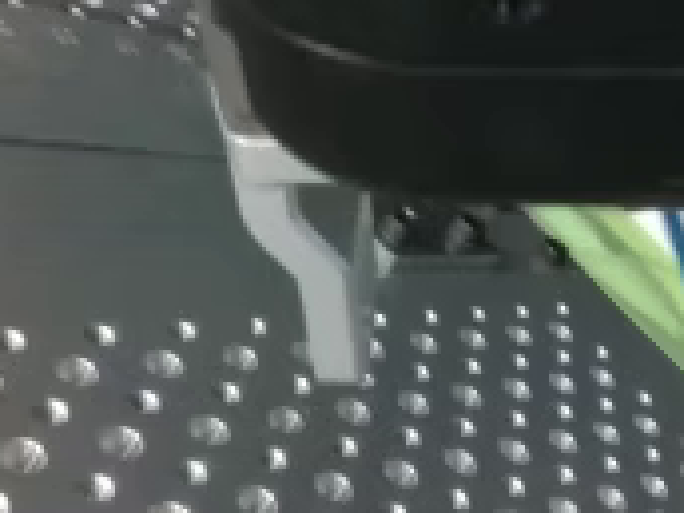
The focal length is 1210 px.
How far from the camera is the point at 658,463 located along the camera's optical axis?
1.052 ft

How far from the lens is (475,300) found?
0.348 meters

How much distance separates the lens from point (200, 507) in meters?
0.232

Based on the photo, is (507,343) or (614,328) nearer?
(507,343)

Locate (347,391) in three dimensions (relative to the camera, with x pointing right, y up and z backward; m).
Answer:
(0.001, -0.032, -0.283)

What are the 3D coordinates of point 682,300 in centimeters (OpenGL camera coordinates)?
(11.8, -1.5, -41.1)

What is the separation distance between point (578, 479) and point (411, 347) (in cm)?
5.4

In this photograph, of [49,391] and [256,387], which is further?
[256,387]

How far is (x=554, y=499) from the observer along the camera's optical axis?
28.6cm

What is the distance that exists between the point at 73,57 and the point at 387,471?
0.161 meters

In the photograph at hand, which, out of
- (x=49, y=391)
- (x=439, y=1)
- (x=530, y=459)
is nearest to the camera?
(x=439, y=1)

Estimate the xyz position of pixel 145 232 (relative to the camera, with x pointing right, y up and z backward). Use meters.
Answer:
(-0.047, 0.006, -0.301)

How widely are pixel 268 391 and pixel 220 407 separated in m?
0.015

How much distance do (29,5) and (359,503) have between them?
19.5 centimetres

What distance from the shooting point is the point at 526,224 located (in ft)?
1.343

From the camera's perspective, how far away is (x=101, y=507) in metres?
0.223

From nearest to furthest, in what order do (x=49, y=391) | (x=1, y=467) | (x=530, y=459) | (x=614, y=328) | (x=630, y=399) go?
(x=1, y=467) → (x=49, y=391) → (x=530, y=459) → (x=630, y=399) → (x=614, y=328)

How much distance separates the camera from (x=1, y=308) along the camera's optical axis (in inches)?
10.05

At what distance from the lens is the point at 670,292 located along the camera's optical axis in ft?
1.354

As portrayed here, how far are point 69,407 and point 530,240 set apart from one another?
0.200 meters

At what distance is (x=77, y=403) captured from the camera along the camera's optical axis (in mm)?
241

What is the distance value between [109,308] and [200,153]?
85mm
